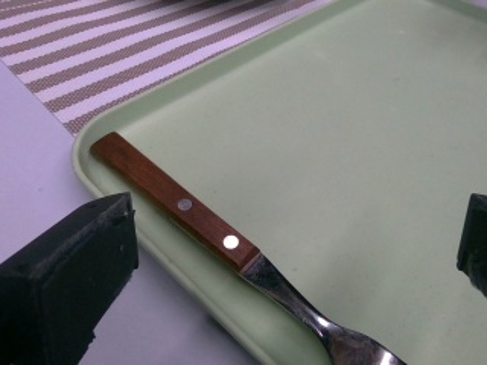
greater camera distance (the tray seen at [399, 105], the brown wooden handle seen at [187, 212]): The tray.
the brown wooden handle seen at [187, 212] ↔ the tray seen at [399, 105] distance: 6 in.
